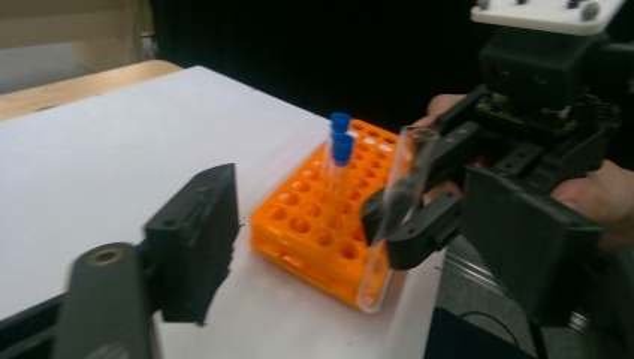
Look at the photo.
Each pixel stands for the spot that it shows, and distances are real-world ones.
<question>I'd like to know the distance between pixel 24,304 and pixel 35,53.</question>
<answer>92.7 in</answer>
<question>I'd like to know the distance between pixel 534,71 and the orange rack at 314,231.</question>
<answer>7.1 in</answer>
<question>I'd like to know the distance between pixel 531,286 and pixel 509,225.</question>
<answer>0.6 in</answer>
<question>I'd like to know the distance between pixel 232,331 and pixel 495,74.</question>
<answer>9.3 in</answer>
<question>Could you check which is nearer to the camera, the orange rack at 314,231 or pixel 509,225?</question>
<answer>pixel 509,225</answer>
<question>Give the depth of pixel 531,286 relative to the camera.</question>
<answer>2.9 in</answer>
